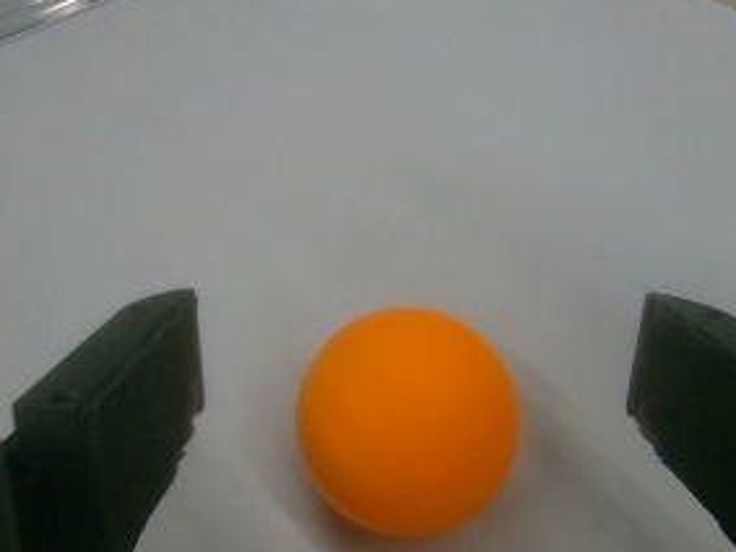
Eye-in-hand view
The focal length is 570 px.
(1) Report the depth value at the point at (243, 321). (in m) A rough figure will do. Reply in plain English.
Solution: The distance between the lens and the point at (243, 321) is 0.14 m.
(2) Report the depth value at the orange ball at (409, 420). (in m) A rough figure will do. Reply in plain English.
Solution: The distance between the lens and the orange ball at (409, 420) is 0.09 m.
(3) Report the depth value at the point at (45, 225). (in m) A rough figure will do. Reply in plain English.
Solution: The distance between the lens and the point at (45, 225) is 0.16 m.
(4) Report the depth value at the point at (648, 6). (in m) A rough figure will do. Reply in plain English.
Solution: The distance between the lens and the point at (648, 6) is 0.23 m.
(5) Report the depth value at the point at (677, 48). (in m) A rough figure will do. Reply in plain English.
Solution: The distance between the lens and the point at (677, 48) is 0.21 m.
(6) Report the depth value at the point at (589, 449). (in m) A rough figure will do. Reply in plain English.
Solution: The distance between the lens and the point at (589, 449) is 0.12 m.
